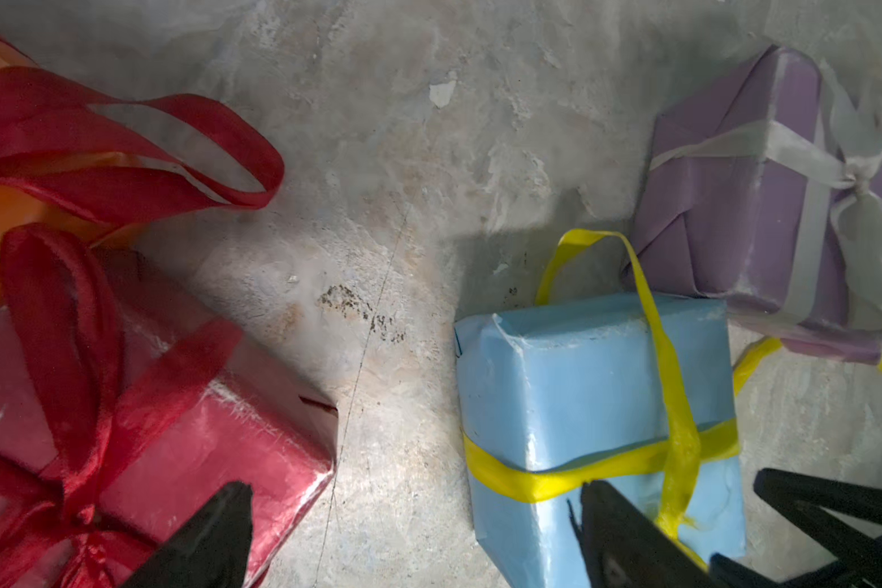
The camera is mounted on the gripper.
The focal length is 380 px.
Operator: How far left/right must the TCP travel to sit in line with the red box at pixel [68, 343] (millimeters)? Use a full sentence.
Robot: The lateral move that lines the hand up with the red box at pixel [68, 343] is 117 mm to the left.
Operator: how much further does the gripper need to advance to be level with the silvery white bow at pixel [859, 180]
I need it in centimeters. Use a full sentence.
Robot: The approach-axis offset between the TCP and the silvery white bow at pixel [859, 180] is 16.1 cm.
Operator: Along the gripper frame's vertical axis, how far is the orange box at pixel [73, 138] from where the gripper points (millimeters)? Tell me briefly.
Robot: Move 69 mm up.
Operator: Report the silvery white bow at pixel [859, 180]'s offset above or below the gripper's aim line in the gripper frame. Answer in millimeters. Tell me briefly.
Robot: Shift 36 mm up.
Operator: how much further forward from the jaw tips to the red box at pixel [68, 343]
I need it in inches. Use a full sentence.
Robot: The forward distance from the fingertips along the gripper's pointing direction to the red box at pixel [68, 343] is 1.7 in.
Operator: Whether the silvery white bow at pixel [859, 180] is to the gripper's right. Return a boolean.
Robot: True
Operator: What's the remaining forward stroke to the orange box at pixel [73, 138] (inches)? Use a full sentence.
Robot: Moving straight along its axis, the tool tip reaches the level of the orange box at pixel [73, 138] after 3.0 in.
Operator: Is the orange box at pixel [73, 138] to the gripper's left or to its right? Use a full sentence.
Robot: The side of the gripper that the orange box at pixel [73, 138] is on is the left.
